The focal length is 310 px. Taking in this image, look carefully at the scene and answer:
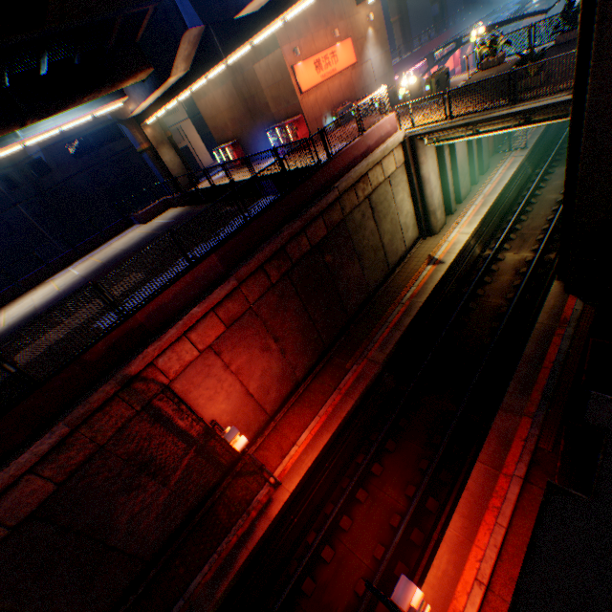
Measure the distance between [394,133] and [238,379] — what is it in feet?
46.2

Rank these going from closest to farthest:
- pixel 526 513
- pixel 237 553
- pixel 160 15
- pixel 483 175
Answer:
1. pixel 526 513
2. pixel 237 553
3. pixel 160 15
4. pixel 483 175

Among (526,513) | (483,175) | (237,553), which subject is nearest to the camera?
(526,513)

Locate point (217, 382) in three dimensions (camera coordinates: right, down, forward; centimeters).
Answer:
(-313, 269, 1082)

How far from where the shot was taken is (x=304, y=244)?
1243 cm

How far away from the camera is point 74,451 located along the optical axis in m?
8.12

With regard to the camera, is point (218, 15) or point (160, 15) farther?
point (160, 15)

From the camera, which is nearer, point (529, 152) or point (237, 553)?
point (237, 553)

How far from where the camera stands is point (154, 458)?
9734 millimetres

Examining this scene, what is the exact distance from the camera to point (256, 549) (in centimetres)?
982

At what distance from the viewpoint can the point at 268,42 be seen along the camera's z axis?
63.4 ft

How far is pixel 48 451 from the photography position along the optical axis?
25.4 feet

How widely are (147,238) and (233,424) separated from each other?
1511 cm

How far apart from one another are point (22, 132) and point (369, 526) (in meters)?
27.2

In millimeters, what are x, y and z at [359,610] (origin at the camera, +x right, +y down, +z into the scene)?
(1434, 8227, 8266)

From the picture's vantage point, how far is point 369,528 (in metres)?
9.88

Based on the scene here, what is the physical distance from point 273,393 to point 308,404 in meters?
1.59

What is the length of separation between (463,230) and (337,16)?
1795 cm

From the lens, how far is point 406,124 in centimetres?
1625

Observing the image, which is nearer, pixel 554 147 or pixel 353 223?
pixel 353 223

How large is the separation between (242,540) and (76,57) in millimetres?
22298

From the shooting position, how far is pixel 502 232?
18.3 metres

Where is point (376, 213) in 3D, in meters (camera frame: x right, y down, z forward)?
(3.54, -4.65, 15.43)
